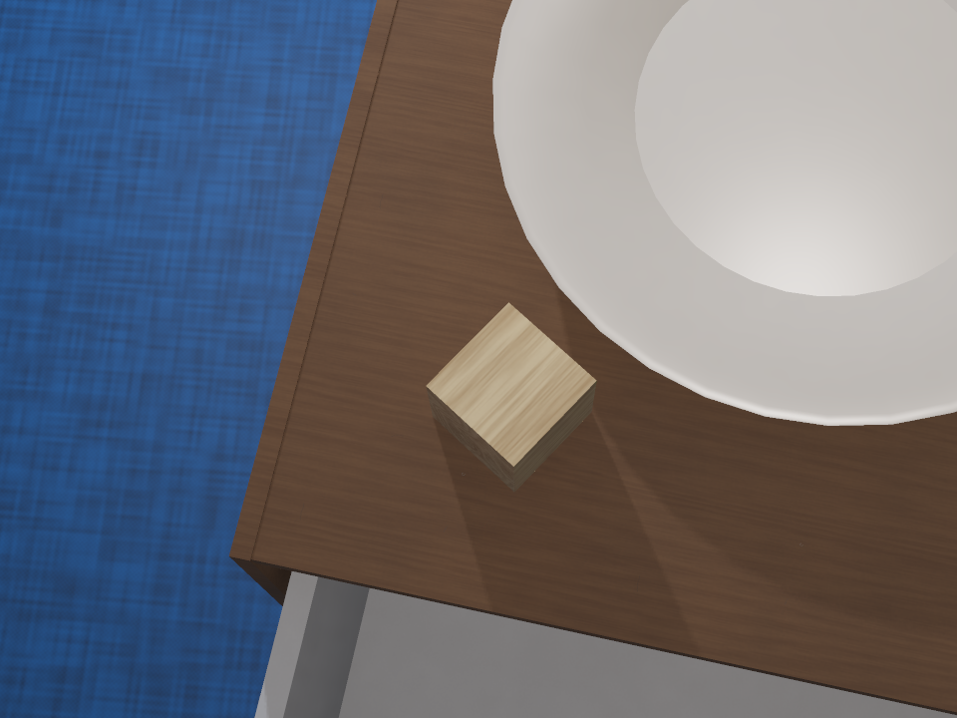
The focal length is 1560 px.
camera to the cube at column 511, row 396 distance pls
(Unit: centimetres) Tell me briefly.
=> About 40.3cm from the camera.
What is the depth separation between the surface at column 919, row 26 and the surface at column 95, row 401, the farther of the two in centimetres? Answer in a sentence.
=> The surface at column 95, row 401 sits 32.2cm further back.
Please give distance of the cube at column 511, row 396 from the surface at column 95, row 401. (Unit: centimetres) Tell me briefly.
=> Around 43.0cm.
